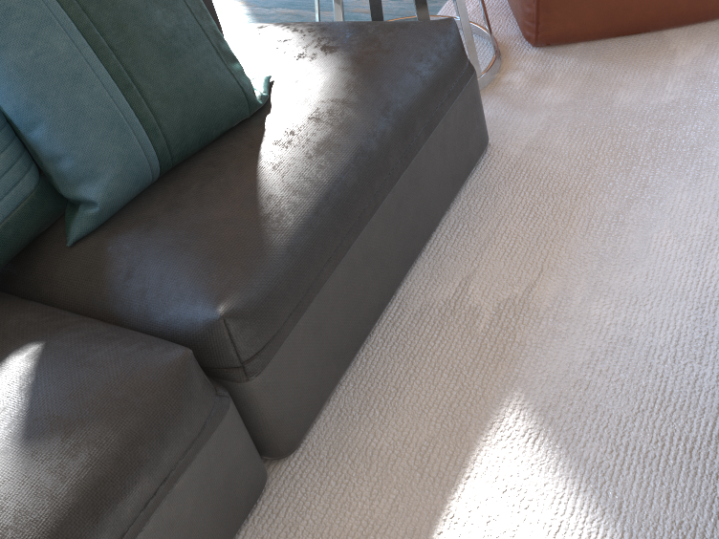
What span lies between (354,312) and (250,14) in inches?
67.6

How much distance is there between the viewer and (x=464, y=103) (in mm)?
1926

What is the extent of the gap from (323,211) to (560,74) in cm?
112

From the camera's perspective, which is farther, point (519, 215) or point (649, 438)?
point (519, 215)

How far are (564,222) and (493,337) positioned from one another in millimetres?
374

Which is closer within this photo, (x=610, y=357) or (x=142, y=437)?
(x=142, y=437)

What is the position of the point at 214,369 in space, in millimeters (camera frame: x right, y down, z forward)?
(-230, 159, 1363)

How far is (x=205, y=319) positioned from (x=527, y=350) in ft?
2.03

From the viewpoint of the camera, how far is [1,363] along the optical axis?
1.26m

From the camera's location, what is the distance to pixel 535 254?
5.83 feet

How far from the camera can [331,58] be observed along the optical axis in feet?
5.85

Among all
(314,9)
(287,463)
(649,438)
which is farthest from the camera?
(314,9)

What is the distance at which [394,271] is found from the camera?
173cm

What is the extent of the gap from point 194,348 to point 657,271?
924mm

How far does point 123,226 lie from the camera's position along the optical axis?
1452mm

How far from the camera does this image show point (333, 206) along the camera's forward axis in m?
1.51

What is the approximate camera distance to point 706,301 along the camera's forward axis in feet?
5.22

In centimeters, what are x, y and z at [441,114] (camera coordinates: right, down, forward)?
(18, -34, 183)

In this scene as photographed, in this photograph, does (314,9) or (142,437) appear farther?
(314,9)

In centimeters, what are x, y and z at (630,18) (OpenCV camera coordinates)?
(76, -71, 236)

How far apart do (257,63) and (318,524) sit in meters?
0.98

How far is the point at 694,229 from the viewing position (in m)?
1.75

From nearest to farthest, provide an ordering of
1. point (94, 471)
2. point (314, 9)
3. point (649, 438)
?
point (94, 471) → point (649, 438) → point (314, 9)
